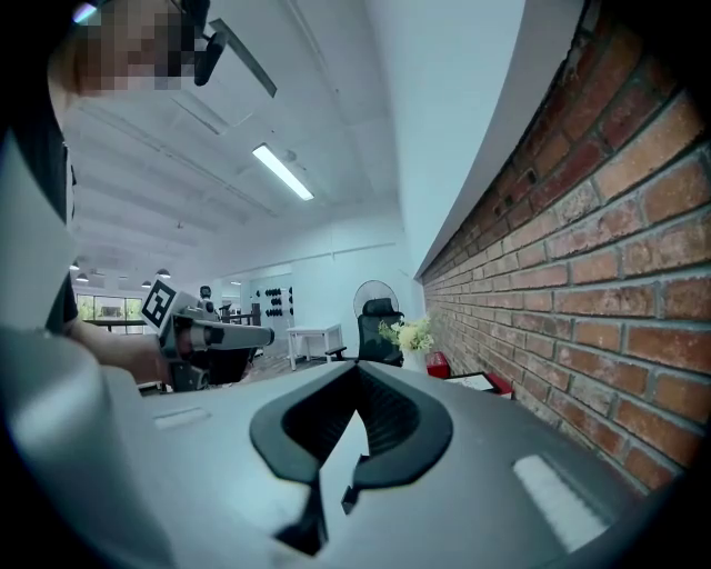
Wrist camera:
Query: What distance is the surface at (247,309) from the camera at?
A: 13.4ft
B: 9.5ft
C: 6.8ft
D: 18.9ft
Result: A
Query: Now find how far the surface at (247,309) is from the surface at (432,252).
A: 15.6ft
B: 31.4ft
Result: A
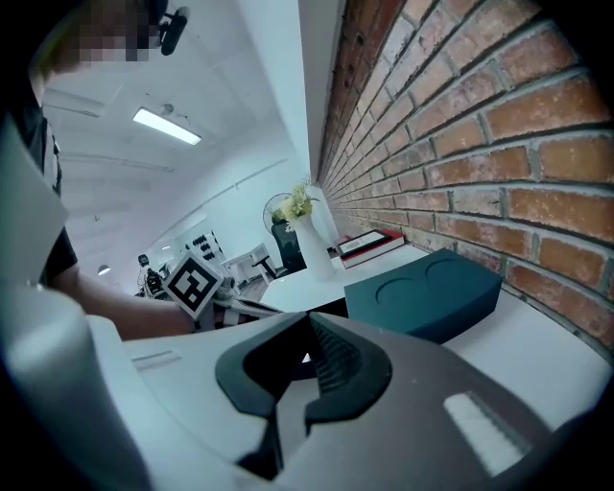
Query: What distance is the surface at (271,186) from the camera at?
A: 15.8ft
B: 9.3ft
C: 3.2ft
D: 5.5ft
Result: B
Query: Now find how far the surface at (285,147) is from the surface at (332,230).
A: 6.5ft
B: 4.1ft
Result: A
